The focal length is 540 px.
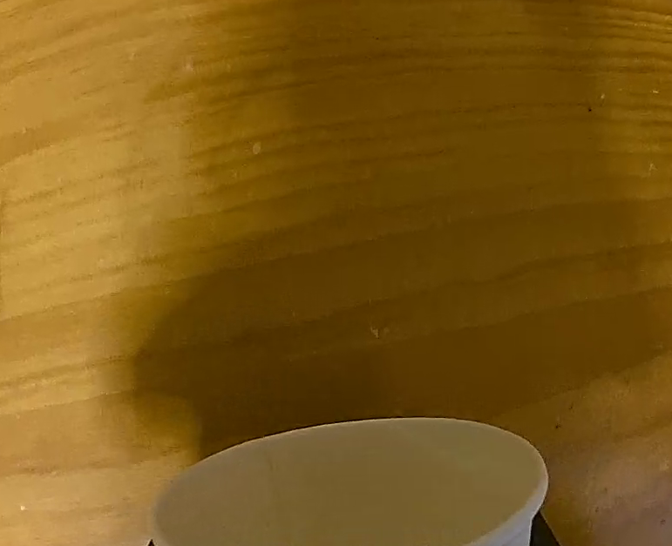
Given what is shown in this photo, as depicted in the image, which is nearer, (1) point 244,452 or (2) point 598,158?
(1) point 244,452

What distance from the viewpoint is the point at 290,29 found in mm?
146

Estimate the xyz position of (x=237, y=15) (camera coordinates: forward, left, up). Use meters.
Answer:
(0.145, 0.029, 0.078)

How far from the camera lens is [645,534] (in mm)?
130

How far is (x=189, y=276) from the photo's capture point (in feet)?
0.428

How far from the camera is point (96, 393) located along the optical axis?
0.123 m

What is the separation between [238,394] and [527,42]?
138mm

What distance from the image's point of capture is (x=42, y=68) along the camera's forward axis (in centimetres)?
13.7

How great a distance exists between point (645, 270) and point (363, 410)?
3.78 inches

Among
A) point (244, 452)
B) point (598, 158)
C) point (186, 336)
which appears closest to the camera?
point (244, 452)

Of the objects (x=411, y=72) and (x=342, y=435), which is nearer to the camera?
(x=342, y=435)

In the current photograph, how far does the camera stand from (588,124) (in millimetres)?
151

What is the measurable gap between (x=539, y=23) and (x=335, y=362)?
0.423ft

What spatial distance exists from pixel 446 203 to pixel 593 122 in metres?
0.060

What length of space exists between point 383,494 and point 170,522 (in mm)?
38

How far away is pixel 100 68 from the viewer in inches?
5.47

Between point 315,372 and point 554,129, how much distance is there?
0.101 m

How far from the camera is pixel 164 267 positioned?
0.130 metres

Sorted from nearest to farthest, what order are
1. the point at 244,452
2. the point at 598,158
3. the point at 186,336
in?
the point at 244,452 < the point at 186,336 < the point at 598,158

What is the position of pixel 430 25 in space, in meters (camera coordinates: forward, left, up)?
(0.151, -0.028, 0.077)

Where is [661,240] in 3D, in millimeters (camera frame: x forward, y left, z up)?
(147, -102, 14)

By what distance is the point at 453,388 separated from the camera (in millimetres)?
132

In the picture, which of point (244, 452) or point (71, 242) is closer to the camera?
point (244, 452)
